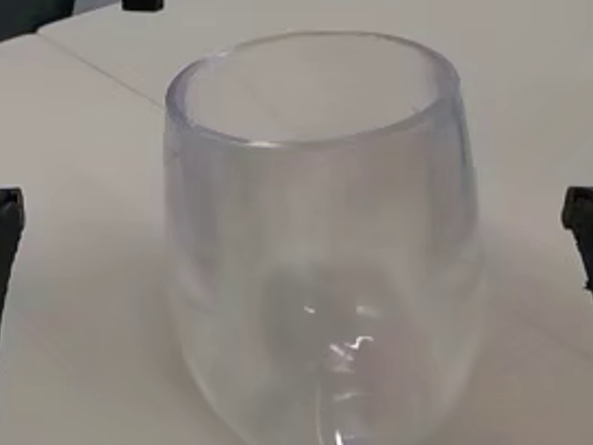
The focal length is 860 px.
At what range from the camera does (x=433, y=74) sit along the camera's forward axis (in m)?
0.170

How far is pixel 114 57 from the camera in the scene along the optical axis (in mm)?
622

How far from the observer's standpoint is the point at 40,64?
24.43 inches

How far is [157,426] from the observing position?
320mm

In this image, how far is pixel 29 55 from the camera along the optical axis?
2.078ft

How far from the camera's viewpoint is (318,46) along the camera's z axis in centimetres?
18.0
